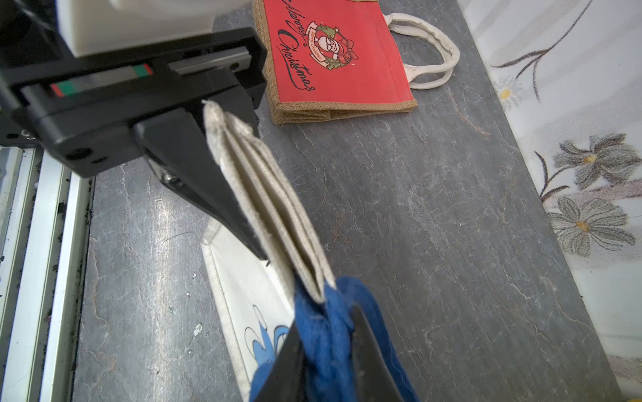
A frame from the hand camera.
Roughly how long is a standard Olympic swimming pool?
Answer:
50 metres
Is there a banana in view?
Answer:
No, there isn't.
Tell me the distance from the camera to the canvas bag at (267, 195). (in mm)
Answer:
roughly 89 mm
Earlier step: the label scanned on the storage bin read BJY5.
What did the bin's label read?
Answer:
The storage bin's label read BJY5.
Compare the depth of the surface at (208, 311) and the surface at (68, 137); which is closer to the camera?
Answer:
the surface at (68, 137)
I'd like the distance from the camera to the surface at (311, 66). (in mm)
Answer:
roughly 367 mm
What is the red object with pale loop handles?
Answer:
It is a Christmas-themed bag.
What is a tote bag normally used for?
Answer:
It is normally used for carrying things such as shopping or gifts.
